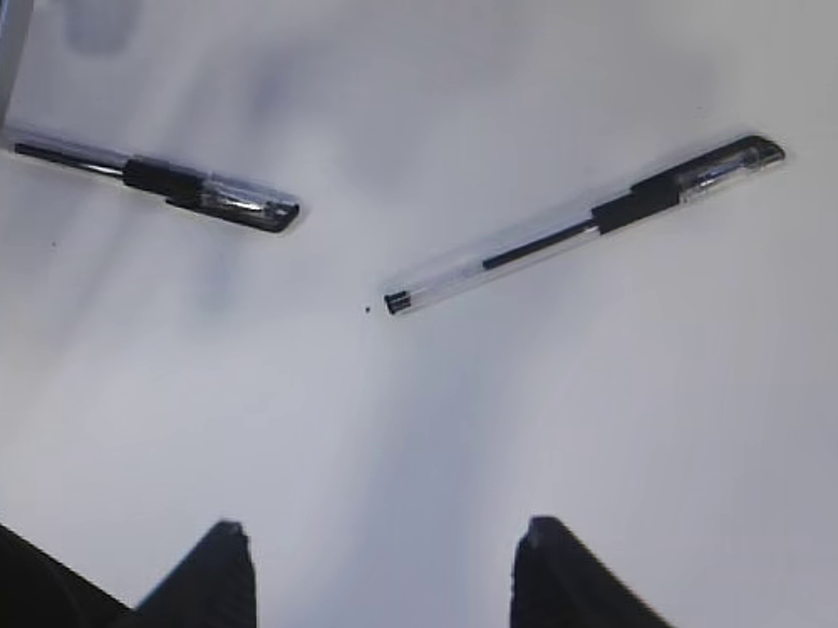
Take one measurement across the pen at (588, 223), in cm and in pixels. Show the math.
Real span: about 15.1 cm
Endpoints: (387, 308), (777, 145)
Span in pixels = sqrt((777 - 387)^2 + (308 - 145)^2) = 423 px
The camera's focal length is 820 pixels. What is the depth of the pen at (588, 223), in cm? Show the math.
Depth = focal length * real span / span in pixels = 820 * 15.1 / 423 = 29.3 cm
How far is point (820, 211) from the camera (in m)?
0.300
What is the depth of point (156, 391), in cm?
33.1
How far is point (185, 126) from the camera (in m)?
0.320
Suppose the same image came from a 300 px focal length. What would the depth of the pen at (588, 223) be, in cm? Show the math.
Depth = focal length * real span / span in pixels = 300 * 15.1 / 423 = 10.7 cm
